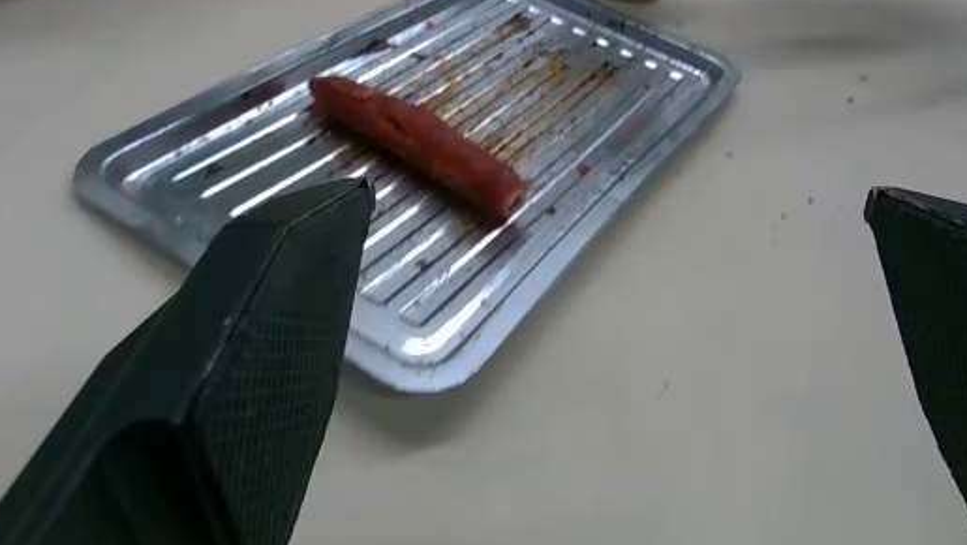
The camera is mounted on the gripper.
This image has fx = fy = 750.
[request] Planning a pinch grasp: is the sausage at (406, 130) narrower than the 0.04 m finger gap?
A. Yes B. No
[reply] A
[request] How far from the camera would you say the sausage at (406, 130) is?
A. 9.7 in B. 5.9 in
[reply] A
